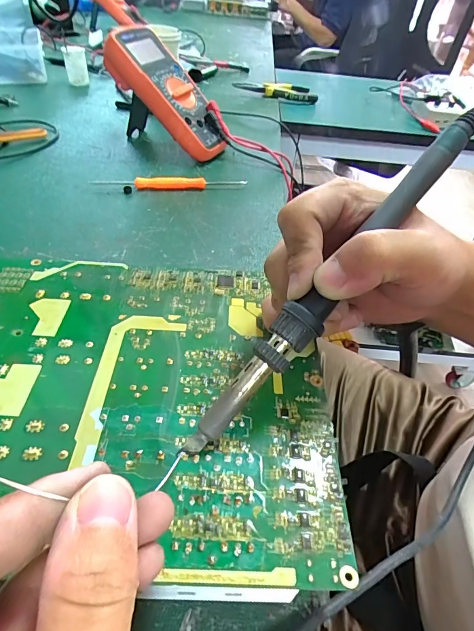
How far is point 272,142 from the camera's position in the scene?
0.607 meters

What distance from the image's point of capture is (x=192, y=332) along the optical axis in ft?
0.794

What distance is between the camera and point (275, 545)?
6.34 inches

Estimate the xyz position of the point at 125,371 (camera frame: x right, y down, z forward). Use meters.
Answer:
(-0.063, 0.032, 0.218)

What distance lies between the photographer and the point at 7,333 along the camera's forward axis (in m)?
0.230

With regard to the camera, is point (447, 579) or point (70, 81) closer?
point (447, 579)

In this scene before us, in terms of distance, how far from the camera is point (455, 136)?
0.191m

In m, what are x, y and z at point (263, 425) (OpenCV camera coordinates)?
(0.014, 0.057, 0.199)

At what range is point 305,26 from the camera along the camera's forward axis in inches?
73.24

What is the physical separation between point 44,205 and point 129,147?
0.168 m

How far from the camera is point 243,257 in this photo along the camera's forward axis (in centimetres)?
35.8

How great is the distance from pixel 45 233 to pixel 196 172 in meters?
0.196

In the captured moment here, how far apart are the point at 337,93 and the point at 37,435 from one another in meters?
0.829

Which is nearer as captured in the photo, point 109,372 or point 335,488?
point 335,488

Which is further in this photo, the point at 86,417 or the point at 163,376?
the point at 163,376

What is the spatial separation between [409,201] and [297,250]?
0.209ft

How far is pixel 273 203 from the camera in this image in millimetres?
441

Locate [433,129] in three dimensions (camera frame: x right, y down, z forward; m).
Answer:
(0.346, -0.327, 0.676)

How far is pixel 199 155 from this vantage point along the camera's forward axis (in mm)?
487

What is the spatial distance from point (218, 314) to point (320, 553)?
0.146 m

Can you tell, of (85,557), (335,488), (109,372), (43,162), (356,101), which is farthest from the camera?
(356,101)

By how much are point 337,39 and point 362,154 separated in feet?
5.468

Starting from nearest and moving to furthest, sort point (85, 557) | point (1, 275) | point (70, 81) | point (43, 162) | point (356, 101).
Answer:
point (85, 557), point (1, 275), point (43, 162), point (70, 81), point (356, 101)
